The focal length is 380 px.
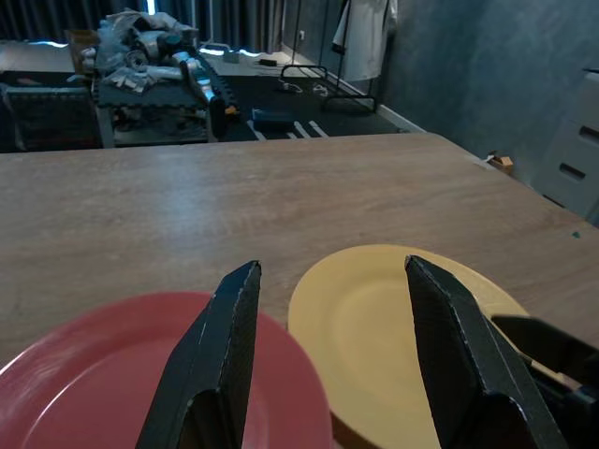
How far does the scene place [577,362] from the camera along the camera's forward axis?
233 millimetres

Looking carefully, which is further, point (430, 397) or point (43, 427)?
point (43, 427)

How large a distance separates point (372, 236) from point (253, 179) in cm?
17.2

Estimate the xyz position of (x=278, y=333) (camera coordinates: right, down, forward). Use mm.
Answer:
(-17, 71, 249)

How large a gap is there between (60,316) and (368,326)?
0.229m

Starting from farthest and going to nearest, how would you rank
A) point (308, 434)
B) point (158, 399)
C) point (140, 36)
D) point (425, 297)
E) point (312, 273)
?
1. point (140, 36)
2. point (312, 273)
3. point (308, 434)
4. point (425, 297)
5. point (158, 399)

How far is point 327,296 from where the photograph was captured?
1.031 feet

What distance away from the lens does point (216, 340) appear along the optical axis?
7.2cm

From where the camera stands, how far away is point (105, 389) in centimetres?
22.9

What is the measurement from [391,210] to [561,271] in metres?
0.196

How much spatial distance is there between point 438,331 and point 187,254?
30.9cm

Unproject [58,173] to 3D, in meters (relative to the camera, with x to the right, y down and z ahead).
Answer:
(-0.282, -0.057, 0.443)

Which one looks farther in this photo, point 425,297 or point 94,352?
point 94,352

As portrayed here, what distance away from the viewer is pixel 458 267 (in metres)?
0.357

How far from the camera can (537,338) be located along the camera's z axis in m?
0.254

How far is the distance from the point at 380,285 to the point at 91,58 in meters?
2.026

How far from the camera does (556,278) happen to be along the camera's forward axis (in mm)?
417

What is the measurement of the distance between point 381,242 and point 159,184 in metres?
0.266

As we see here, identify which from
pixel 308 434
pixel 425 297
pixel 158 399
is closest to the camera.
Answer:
pixel 158 399

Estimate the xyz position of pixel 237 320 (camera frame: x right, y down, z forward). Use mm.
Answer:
(-14, 20, 80)

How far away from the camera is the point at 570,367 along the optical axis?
23.4 centimetres

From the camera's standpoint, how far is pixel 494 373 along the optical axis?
2.64 inches
